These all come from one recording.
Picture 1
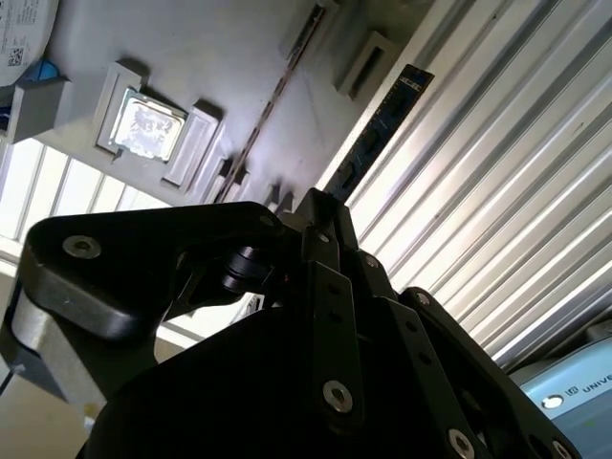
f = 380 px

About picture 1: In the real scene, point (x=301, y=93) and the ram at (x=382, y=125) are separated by 9.8 centimetres, point to point.
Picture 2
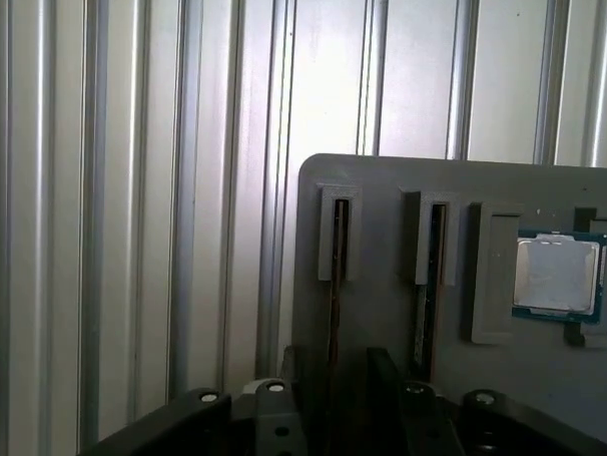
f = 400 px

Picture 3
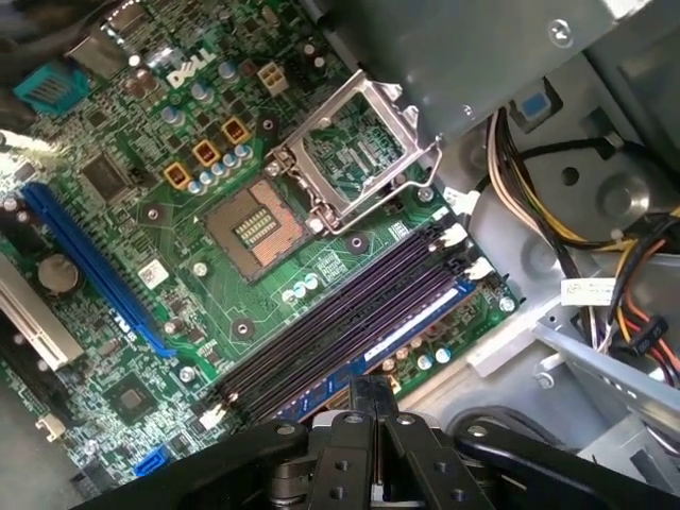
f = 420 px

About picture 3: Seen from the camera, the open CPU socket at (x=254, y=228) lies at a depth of 21.7 centimetres.
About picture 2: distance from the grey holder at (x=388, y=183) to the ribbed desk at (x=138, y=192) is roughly 10.7 centimetres
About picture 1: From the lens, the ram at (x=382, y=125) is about 13.9 centimetres away.
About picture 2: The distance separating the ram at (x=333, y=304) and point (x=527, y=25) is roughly 14.5 centimetres.
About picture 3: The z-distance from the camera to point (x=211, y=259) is 21.9 centimetres.
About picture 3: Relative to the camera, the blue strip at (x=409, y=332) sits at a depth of 19.0 centimetres.
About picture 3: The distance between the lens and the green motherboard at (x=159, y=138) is 21.4 centimetres.
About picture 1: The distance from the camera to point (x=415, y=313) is 9.9 centimetres.
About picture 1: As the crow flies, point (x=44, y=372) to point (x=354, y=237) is 9.5 centimetres.
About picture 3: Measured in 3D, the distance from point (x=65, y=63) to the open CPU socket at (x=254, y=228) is 11.5 centimetres.
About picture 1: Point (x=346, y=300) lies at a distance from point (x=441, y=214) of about 20.2 centimetres.
